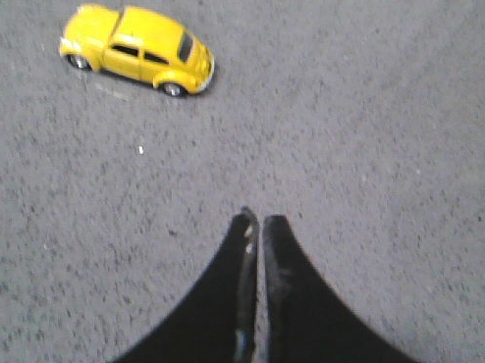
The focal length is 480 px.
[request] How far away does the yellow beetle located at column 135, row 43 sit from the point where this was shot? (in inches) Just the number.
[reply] 13.1
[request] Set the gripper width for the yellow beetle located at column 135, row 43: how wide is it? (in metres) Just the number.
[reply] 0.050
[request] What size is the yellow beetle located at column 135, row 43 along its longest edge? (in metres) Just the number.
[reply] 0.109
